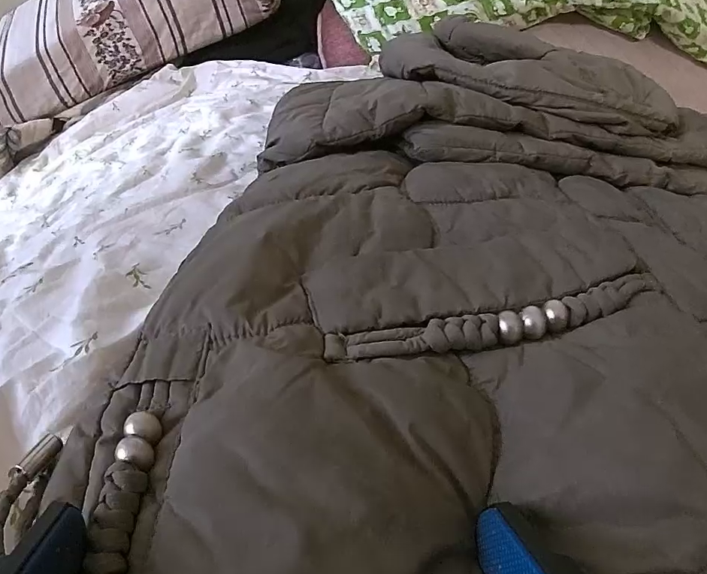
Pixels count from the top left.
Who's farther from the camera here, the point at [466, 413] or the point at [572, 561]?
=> the point at [466, 413]
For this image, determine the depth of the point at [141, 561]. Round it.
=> approximately 9 centimetres
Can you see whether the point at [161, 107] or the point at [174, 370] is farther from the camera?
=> the point at [161, 107]
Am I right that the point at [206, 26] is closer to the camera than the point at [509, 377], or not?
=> no
